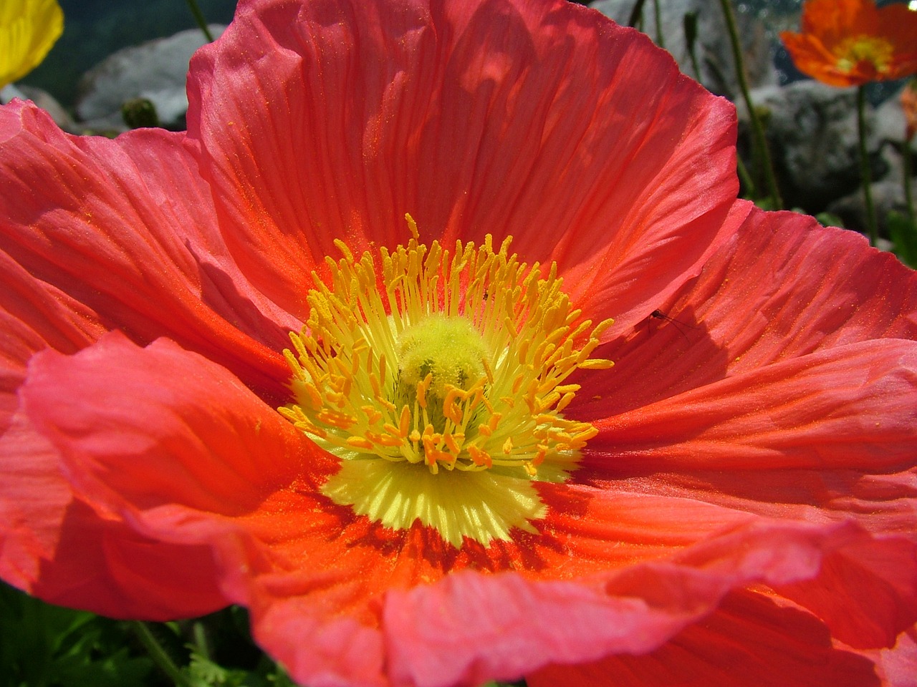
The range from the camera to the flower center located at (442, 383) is 0.13 metres.
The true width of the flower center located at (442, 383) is 0.03 metres.
